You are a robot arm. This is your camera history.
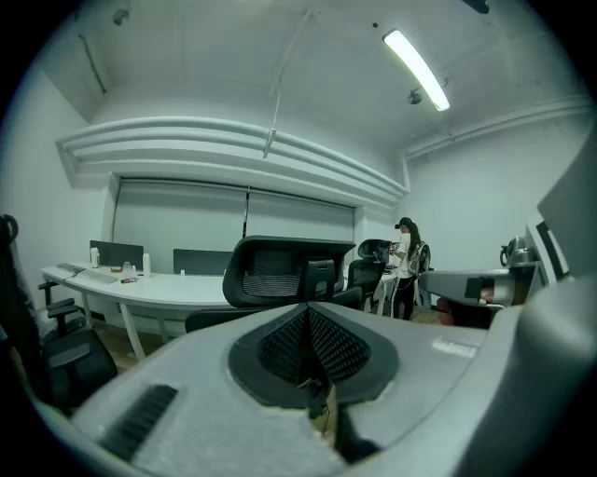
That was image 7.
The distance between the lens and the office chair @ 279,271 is 27 cm.
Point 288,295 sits 28 cm from the camera.
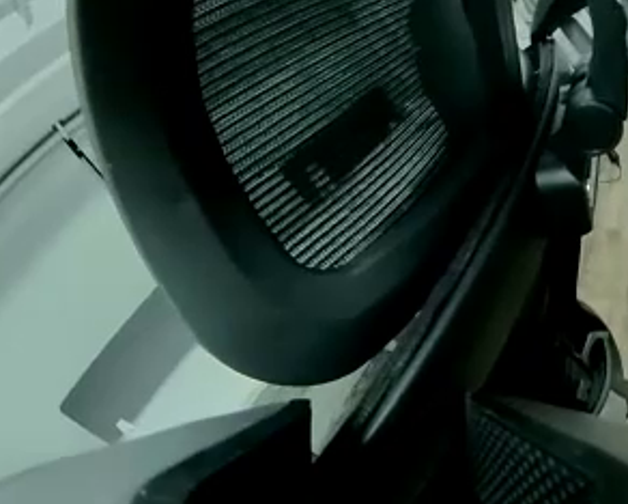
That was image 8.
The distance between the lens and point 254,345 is 9 cm.
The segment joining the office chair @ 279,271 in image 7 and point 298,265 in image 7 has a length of 4 cm.
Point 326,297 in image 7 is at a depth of 26 cm.
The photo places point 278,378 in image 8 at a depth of 10 cm.
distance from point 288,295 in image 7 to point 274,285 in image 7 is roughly 4 cm
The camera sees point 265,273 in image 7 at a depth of 26 cm.
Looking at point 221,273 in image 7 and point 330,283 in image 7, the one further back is point 221,273 in image 7.
